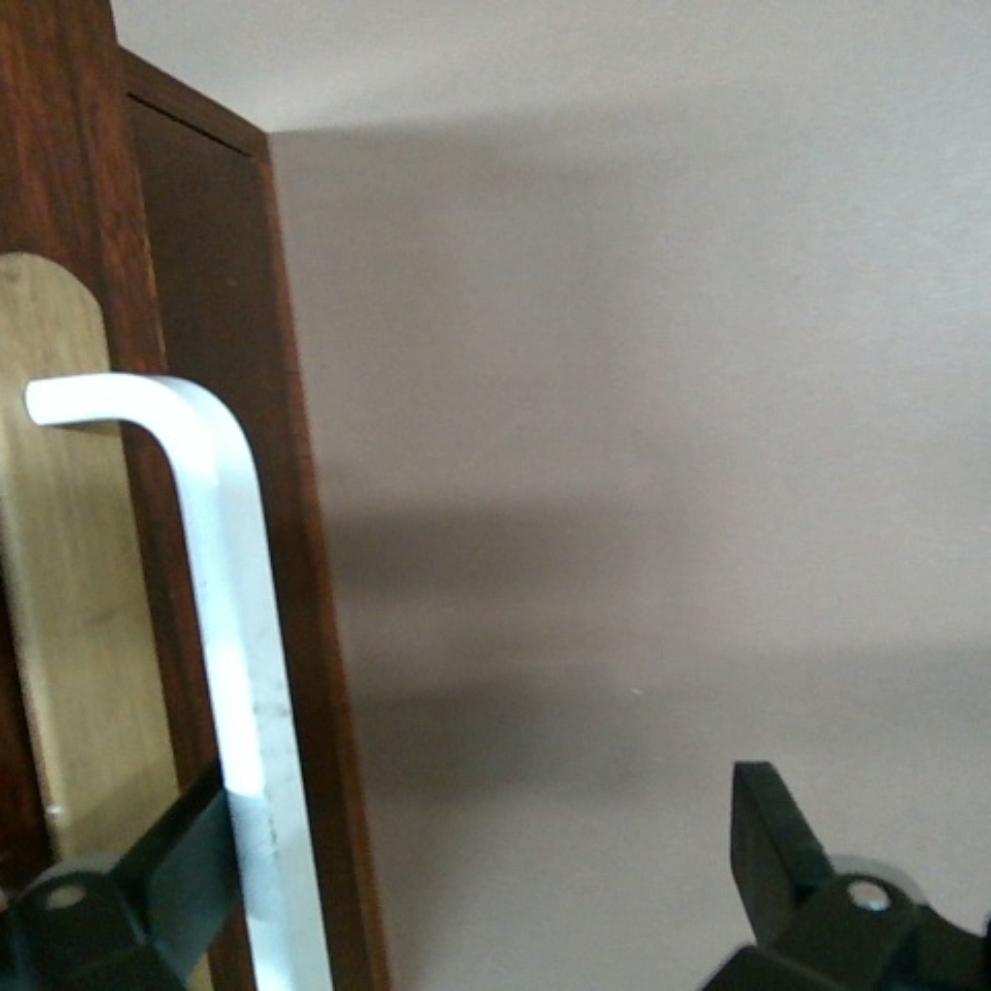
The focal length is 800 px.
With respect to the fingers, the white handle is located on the left.
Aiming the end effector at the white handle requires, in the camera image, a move up.
